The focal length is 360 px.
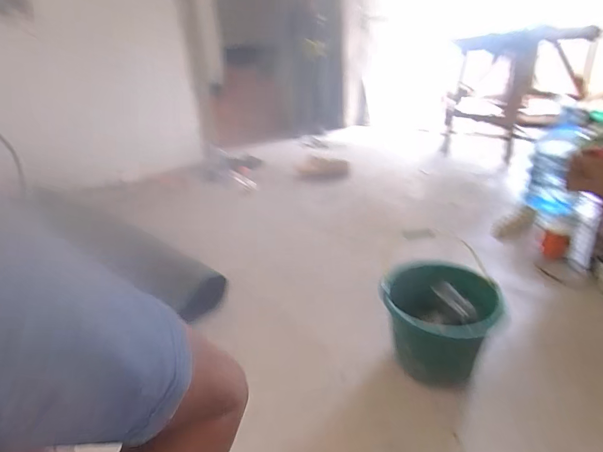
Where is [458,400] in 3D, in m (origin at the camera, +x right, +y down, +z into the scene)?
(0.365, 0.404, 0.840)

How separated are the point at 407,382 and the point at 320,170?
2.018 meters

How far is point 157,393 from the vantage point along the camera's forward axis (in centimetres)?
19.9

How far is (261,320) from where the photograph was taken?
4.114 ft

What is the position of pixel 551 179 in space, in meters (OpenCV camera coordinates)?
(1.196, -0.221, 1.735)

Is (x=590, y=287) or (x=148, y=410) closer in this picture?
(x=148, y=410)

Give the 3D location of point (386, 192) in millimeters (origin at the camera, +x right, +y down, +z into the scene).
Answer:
(550, -217, 2359)

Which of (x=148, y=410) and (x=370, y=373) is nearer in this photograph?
(x=148, y=410)

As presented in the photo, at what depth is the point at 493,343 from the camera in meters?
1.044

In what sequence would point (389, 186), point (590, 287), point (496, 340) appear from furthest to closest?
point (389, 186)
point (590, 287)
point (496, 340)

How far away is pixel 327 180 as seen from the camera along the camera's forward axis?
2625mm

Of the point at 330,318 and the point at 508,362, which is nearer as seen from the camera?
the point at 508,362

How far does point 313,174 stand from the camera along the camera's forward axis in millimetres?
2749

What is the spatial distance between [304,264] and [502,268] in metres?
0.841

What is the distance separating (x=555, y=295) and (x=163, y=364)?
1353 millimetres

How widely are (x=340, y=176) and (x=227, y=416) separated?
94.52 inches

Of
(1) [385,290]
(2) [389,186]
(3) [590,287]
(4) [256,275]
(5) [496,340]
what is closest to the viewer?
(1) [385,290]

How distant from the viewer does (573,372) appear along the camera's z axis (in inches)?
38.47

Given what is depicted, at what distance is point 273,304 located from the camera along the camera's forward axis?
4.409 ft

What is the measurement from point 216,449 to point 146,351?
0.436ft

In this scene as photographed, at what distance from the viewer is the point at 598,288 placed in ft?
3.873

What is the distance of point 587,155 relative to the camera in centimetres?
126.3

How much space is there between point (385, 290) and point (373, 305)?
0.738 feet
